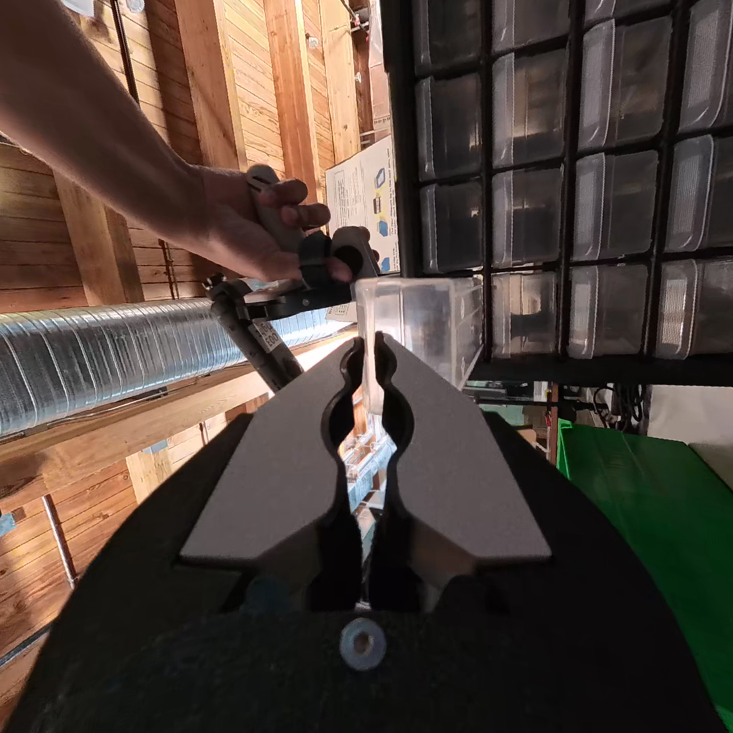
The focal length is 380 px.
[request] Estimate the distance that separates the silver duct at (63, 367) and the black cabinet at (397, 122).
a: 3.902 m b: 8.045 m c: 1.892 m
[reply] c: 1.892 m
[request] Do you think the spot at pixel (79, 606) or the black cabinet at (397, 122) is closer to the camera?
a: the black cabinet at (397, 122) b: the spot at pixel (79, 606)
[reply] b: the spot at pixel (79, 606)
[request] I need the depth offset of the spot at pixel (723, 692) relative to the spot at pixel (461, 512), please.
a: 0.028 m b: 0.051 m
[reply] b: 0.051 m
